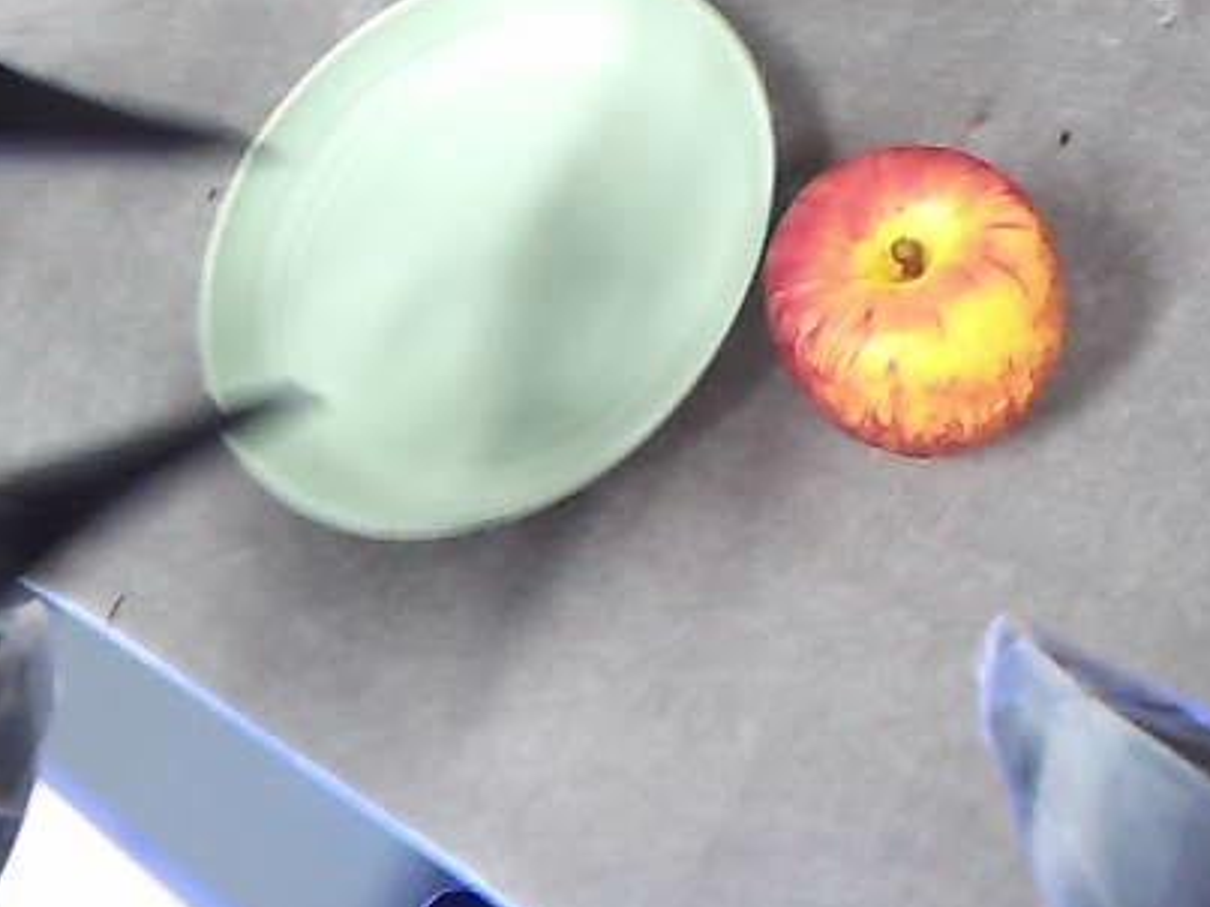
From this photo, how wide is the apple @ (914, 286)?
0.066 meters

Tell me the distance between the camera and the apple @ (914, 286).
0.311 meters

